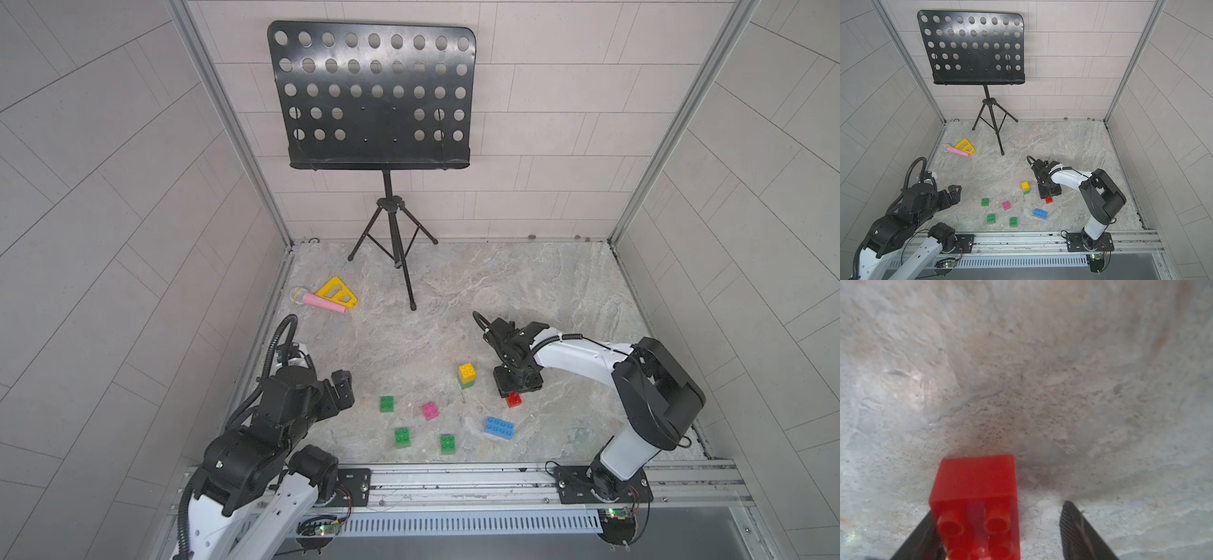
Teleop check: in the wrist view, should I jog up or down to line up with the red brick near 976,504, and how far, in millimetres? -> Roughly 22 mm up.
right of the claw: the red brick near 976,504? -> no
